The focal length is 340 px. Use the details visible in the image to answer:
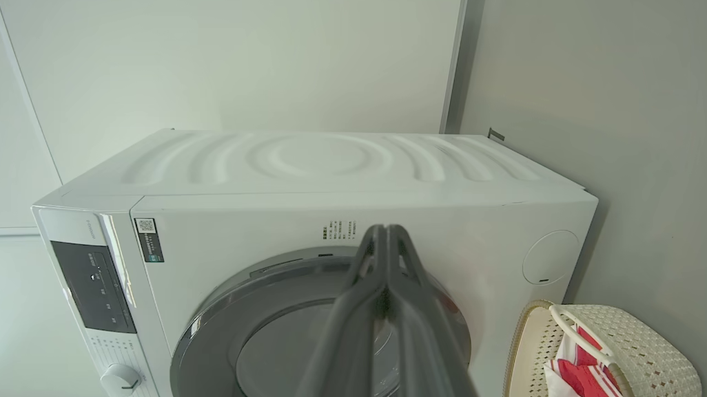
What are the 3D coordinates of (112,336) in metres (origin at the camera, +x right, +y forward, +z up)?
(-0.265, 0.375, -0.152)

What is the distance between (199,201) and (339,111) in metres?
0.461

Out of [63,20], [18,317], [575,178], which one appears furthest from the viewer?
[18,317]

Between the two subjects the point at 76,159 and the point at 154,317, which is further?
the point at 76,159

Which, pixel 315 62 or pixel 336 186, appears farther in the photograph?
pixel 315 62

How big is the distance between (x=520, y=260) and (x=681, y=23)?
293mm

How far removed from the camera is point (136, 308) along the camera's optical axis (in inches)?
14.03

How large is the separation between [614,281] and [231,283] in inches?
17.55

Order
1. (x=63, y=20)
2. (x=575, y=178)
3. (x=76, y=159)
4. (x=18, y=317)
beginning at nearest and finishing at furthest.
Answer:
1. (x=575, y=178)
2. (x=63, y=20)
3. (x=76, y=159)
4. (x=18, y=317)

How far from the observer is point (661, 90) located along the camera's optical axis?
32.9 cm

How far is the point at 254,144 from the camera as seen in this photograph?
19.05 inches

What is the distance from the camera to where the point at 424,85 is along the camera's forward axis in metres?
0.730

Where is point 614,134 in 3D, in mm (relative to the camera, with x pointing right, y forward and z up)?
(314, 387, 78)

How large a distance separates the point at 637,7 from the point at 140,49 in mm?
761

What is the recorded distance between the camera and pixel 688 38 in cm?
29.9

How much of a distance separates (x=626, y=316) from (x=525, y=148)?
0.287m

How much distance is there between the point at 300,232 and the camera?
0.333 m

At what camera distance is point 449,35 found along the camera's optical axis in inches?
27.12

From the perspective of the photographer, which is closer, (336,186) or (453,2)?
(336,186)

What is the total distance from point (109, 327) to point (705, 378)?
61.3cm

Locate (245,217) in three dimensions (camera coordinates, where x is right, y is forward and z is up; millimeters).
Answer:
(-101, 321, -18)

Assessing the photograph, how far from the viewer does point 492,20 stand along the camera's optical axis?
0.625 metres

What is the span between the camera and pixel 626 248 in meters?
0.376
